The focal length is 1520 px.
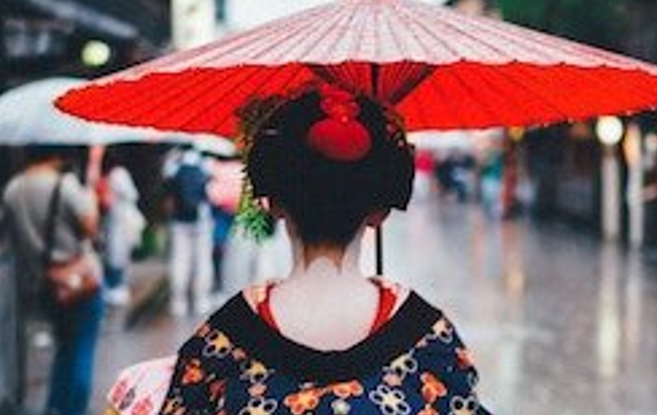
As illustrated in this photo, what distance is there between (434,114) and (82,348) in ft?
24.7

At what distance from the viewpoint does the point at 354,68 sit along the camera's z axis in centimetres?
374

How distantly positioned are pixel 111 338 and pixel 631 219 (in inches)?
952

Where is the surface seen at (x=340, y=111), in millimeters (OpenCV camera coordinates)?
(25, -191, 3085)

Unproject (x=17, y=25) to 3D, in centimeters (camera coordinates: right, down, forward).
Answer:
(-383, -223, 1907)

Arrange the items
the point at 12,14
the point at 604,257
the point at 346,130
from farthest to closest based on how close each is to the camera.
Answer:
the point at 604,257 → the point at 12,14 → the point at 346,130

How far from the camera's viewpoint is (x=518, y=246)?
38120mm

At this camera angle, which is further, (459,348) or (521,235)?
(521,235)

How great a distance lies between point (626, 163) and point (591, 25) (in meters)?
4.01

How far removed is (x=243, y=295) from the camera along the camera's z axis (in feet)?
10.3

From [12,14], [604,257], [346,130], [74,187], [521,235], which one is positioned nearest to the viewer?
[346,130]

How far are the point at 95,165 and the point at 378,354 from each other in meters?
15.0

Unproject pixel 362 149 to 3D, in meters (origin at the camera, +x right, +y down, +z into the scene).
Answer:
(0.07, -0.12, 3.07)

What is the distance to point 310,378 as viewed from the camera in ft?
9.77

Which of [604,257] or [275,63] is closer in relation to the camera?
[275,63]

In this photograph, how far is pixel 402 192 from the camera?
128 inches

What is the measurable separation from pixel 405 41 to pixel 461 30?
0.22m

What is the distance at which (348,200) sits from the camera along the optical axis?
312 centimetres

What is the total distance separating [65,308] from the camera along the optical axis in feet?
35.9

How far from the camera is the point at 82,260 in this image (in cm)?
1100

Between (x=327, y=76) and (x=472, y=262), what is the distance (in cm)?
2846

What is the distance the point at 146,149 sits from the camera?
34298mm
